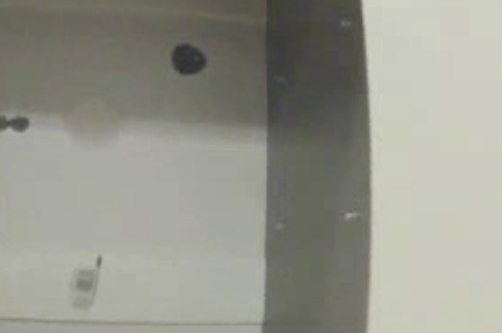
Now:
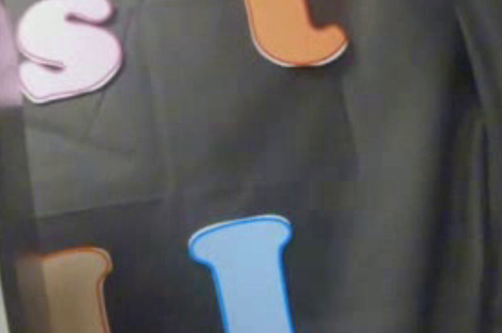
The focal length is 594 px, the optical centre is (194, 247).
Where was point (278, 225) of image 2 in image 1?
hidden
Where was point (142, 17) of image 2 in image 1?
out of view
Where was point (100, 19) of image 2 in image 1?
out of view
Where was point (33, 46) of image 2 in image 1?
out of view
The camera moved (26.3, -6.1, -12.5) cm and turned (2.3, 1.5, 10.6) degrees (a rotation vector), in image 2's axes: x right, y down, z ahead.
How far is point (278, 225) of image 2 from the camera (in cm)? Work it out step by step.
In image 1: hidden, so can't triangulate
Depth ≈ 89.4 cm
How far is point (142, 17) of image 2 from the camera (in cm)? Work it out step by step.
In image 1: out of view, so can't triangulate
Depth ≈ 93.5 cm
